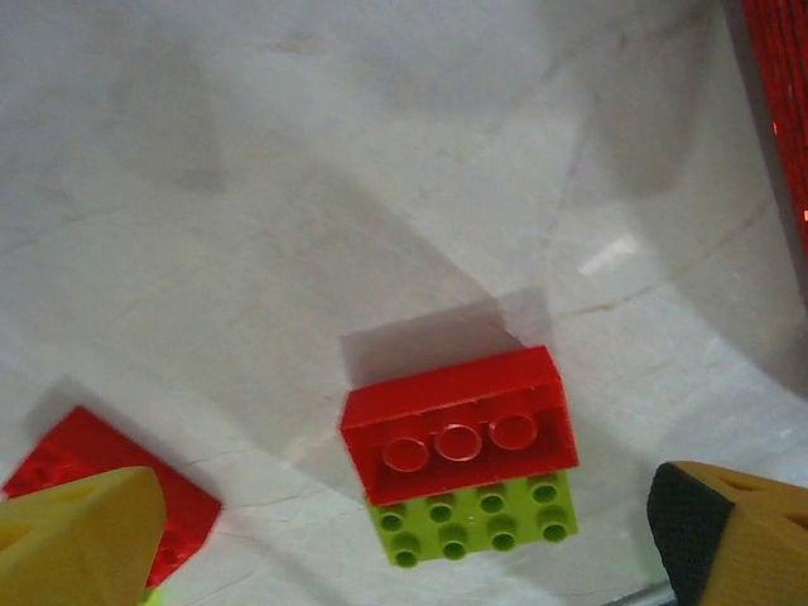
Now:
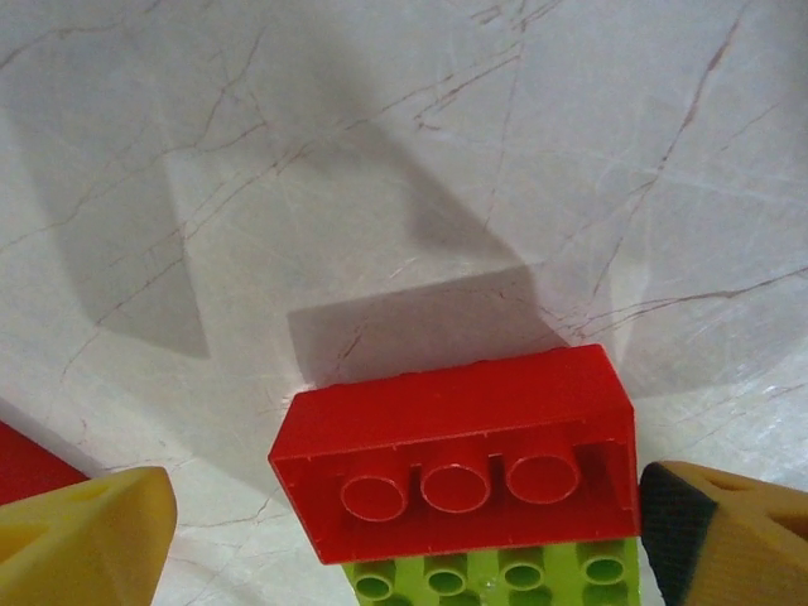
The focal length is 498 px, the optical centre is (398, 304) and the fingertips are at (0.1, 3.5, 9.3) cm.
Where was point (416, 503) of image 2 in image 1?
[432, 457]
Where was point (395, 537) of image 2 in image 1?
[419, 484]
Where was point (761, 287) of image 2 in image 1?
[624, 302]
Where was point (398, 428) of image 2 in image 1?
[421, 402]
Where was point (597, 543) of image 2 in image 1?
[546, 475]
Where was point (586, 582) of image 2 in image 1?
[537, 508]
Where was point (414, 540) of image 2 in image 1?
[432, 485]
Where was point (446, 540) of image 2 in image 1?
[453, 482]
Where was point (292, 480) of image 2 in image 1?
[353, 444]
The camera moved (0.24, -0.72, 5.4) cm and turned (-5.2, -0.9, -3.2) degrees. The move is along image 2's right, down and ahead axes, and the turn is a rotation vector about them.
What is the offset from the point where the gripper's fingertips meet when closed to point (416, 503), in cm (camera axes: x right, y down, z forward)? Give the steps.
Match in image 1: (432, 457)
Lens distortion: small
Without the rotation = (432, 457) rotated by (5.2, 0.9, 3.2) degrees = (432, 411)
Disparity in y = 411 - 503 = -92 px
Pixels from centre = 411 - 304 = 107 px
Depth = (focal length * move down - pixels from centre * move ahead) / disparity = (498 * (-0.72) - 107 * 5.4) / (-92) = (-358.56 - 577.8) / (-92) = -936.36 / (-92) = 10.2 cm
Right of the camera = (x - centre x) * depth / focal length = (416 - 398) * 10.2 / 498 = 0.4 cm
Down from the camera = (y - centre y) * depth / focal length = (503 - 304) * 10.2 / 498 = 4.1 cm
From the fingertips = (right, down, depth) - fingertips = (0.4, 4.1, 10.2) - (0.1, 3.5, 9.3) = (0.3, 0.6, 0.9) cm
Between the fingers? maybe
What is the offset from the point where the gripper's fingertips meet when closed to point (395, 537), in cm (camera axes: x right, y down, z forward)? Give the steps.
Match in image 1: (419, 484)
Lens distortion: small
Without the rotation = (419, 484) rotated by (5.2, 0.9, 3.2) degrees = (418, 436)
Disparity in y = 436 - 537 = -101 px
Pixels from centre = 436 - 304 = 132 px
Depth = (focal length * move down - pixels from centre * move ahead) / disparity = (498 * (-0.72) - 132 * 5.4) / (-101) = (-358.56 - 712.8) / (-101) = -1071.36 / (-101) = 10.6 cm
Right of the camera = (x - centre x) * depth / focal length = (395 - 398) * 10.6 / 498 = -0.1 cm
Down from the camera = (y - centre y) * depth / focal length = (537 - 304) * 10.6 / 498 = 5.0 cm
From the fingertips = (right, down, depth) - fingertips = (-0.1, 5.0, 10.6) - (0.1, 3.5, 9.3) = (-0.2, 1.5, 1.3) cm
Between the fingers? no
